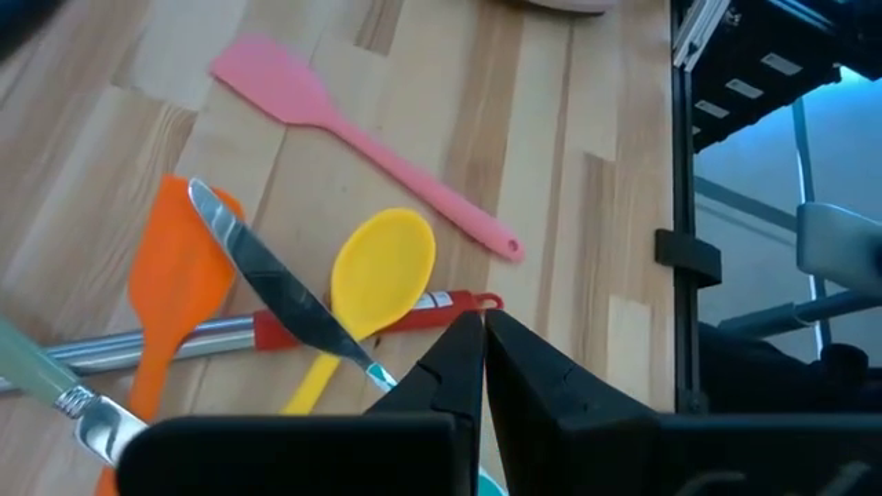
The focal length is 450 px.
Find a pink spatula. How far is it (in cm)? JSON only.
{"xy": [262, 70], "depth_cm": 25.5}
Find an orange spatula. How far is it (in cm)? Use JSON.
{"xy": [182, 274], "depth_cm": 18.7}
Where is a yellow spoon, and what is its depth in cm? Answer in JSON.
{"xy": [383, 262], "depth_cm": 21.7}
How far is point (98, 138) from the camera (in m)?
0.219
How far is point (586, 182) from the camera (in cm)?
31.6
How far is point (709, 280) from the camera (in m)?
0.323
